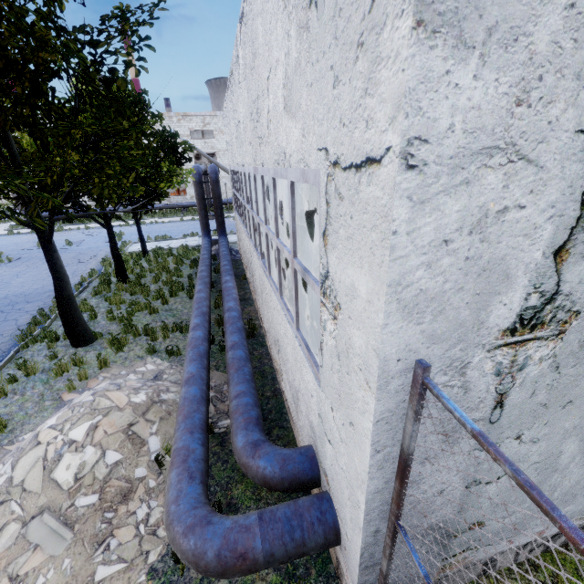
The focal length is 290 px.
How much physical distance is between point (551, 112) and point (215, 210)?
1777 centimetres

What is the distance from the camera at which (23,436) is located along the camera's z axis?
6.40 m

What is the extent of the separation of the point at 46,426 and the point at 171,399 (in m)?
2.23

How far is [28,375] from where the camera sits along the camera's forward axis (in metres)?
8.28

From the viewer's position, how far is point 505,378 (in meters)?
2.39

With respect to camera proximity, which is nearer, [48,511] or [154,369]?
[48,511]

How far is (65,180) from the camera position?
6.02 m

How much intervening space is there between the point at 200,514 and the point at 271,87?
18.5ft

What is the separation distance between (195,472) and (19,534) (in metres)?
2.97

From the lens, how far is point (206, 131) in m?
51.1

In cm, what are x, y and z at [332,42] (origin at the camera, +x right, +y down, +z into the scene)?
(28, -172, 201)

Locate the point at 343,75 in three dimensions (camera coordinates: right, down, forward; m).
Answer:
(0.34, -1.42, 1.92)

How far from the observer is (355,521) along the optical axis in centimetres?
294

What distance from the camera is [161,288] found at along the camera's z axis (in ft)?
43.1

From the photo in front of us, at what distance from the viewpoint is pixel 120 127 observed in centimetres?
633

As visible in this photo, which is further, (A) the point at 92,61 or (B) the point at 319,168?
(A) the point at 92,61

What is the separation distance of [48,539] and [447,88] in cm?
705

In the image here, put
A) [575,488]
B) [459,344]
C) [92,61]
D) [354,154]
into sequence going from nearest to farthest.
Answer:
[354,154] → [459,344] → [575,488] → [92,61]

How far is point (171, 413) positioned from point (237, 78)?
8.26m

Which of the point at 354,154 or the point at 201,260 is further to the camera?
the point at 201,260

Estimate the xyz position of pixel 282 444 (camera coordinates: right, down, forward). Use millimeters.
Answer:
(-196, 3126, 5973)

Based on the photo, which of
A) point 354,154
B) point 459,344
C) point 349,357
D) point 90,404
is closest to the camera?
point 354,154

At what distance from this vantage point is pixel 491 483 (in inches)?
119
